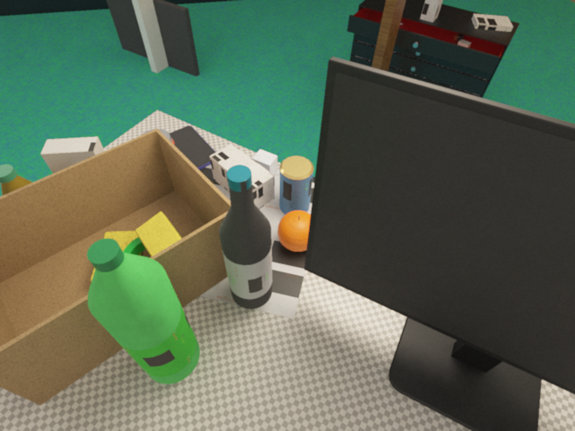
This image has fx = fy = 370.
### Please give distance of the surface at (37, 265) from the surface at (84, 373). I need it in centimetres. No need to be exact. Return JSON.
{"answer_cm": 25}

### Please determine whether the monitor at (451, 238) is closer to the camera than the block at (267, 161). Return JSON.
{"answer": true}

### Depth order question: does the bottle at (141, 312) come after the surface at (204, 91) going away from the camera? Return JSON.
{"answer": false}

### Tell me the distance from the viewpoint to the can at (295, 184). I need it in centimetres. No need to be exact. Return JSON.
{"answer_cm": 70}

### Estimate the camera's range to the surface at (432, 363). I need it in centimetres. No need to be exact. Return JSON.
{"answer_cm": 59}

